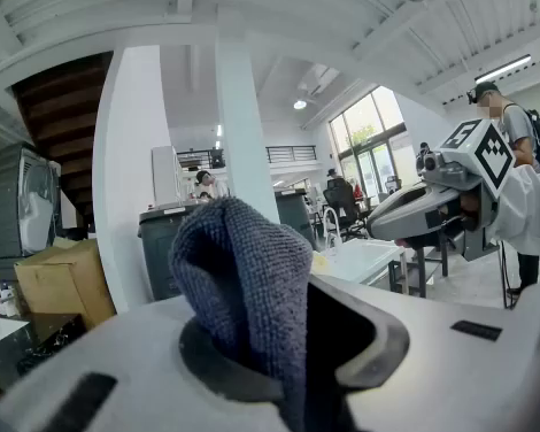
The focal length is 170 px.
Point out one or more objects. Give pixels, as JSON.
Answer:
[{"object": "dark grey cloth", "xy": [244, 278]}]

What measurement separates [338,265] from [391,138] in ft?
17.574

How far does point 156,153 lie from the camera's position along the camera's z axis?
1.844 meters

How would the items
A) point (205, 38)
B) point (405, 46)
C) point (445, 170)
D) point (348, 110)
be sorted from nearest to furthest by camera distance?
point (445, 170)
point (205, 38)
point (405, 46)
point (348, 110)

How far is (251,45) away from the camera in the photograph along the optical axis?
3.473 feet

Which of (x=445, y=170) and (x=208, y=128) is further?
(x=208, y=128)

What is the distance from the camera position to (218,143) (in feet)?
18.912

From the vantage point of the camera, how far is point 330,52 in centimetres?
124.7

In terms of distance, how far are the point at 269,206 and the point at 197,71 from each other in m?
4.714

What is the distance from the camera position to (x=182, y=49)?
2616 millimetres

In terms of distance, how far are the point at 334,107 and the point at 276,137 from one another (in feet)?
8.056

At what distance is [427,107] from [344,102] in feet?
10.872

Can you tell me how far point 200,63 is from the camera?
10.335 ft

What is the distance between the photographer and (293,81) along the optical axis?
13.158 ft

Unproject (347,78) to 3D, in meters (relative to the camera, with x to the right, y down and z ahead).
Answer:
(2.280, -4.103, 3.907)

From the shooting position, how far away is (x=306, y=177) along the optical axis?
5954mm

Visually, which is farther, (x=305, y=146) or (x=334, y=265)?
(x=305, y=146)

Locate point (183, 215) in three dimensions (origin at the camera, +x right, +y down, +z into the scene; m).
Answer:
(-0.546, 0.006, 1.054)
